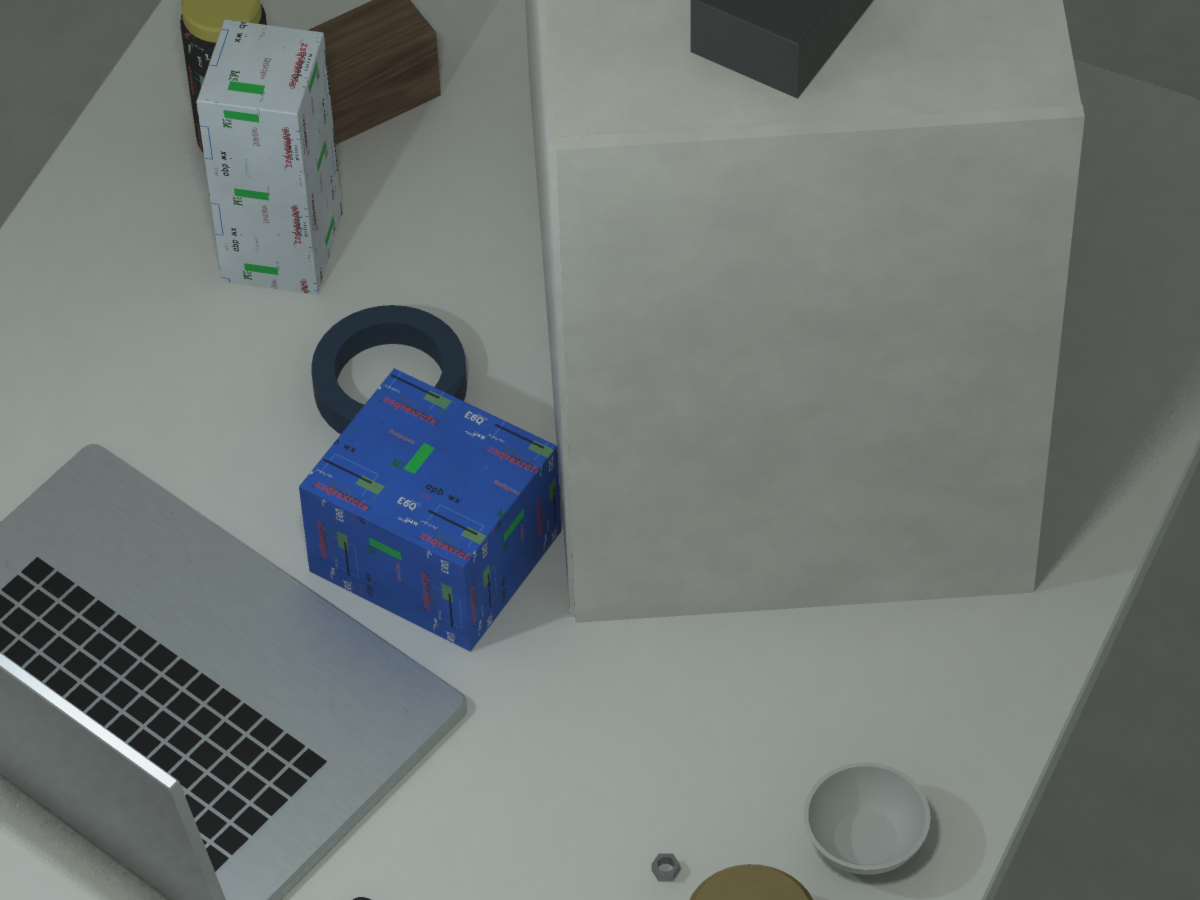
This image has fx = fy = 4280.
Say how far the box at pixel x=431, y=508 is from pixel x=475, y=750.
My estimate is 0.16 meters.

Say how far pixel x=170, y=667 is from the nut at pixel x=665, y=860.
My estimate is 0.36 meters.

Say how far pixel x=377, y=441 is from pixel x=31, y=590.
My estimate is 0.26 meters.

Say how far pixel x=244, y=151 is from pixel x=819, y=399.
My estimate is 0.48 meters.

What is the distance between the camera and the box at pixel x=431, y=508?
The depth is 2.81 meters.

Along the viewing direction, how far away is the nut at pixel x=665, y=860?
2.76 meters.

